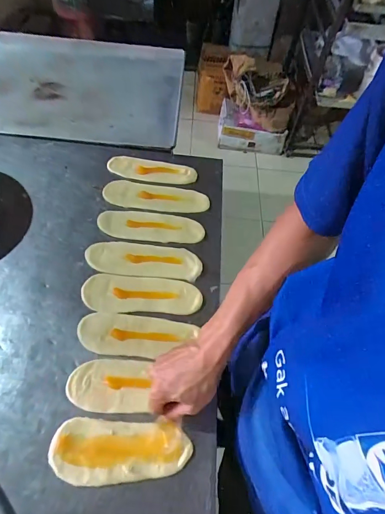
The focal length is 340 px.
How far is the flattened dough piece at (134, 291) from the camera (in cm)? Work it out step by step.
Opposite edges: (81, 291), (203, 299)
Actual size ≈ 20.6 cm
Size in pixels = √((203 - 81)² + (299 - 291)²) = 122 px
Distance = focal length × actual size / size in pixels = 340 × 20.6 / 122 = 57.4 cm
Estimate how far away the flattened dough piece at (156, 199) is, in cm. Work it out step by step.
Opposite edges: (102, 190), (210, 206)
Actual size ≈ 21.9 cm
Size in pixels = √((210 - 102)² + (206 - 190)²) = 109 px
Distance = focal length × actual size / size in pixels = 340 × 21.9 / 109 = 68.3 cm
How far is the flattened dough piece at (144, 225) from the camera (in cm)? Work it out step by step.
Opposite edges: (96, 221), (205, 231)
Actual size ≈ 20.7 cm
Size in pixels = √((205 - 96)² + (231 - 221)²) = 109 px
Distance = focal length × actual size / size in pixels = 340 × 20.7 / 109 = 64.6 cm
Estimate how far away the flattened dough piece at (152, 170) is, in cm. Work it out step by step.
Opposite edges: (106, 164), (197, 178)
Actual size ≈ 19.3 cm
Size in pixels = √((197 - 106)² + (178 - 164)²) = 92 px
Distance = focal length × actual size / size in pixels = 340 × 19.3 / 92 = 71.3 cm
